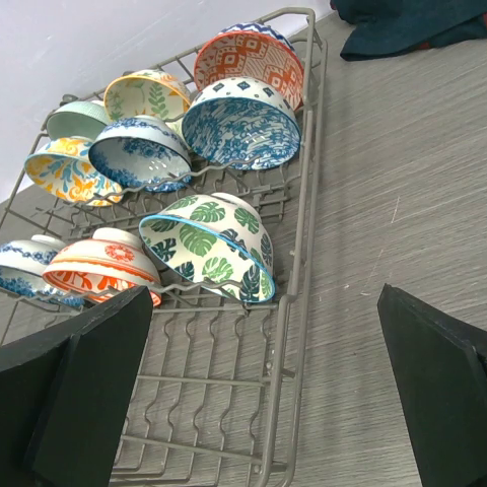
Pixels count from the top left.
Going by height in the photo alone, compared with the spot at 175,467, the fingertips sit higher.
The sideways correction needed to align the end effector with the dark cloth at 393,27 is 5 inches to the right.
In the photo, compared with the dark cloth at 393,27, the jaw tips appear lower.
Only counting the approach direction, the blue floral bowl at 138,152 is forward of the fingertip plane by 13 inches.
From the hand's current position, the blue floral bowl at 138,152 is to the left.
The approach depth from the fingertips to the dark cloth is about 15 inches.
